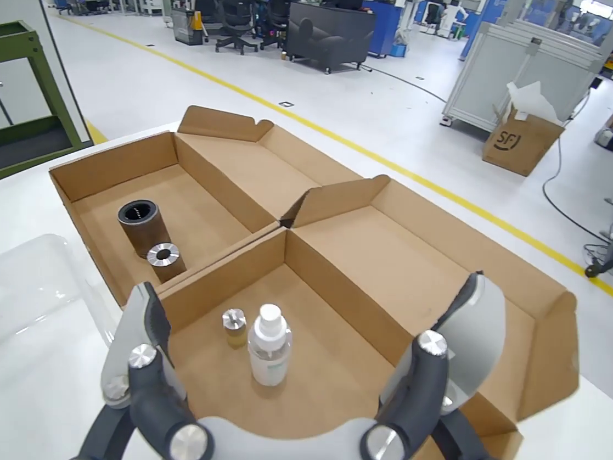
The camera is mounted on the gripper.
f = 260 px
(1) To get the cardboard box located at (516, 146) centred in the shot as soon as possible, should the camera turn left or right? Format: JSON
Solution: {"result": "right"}
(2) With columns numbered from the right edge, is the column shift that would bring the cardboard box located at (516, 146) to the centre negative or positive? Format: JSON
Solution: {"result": "positive"}
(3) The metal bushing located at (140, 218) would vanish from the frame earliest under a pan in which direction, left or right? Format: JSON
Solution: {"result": "right"}
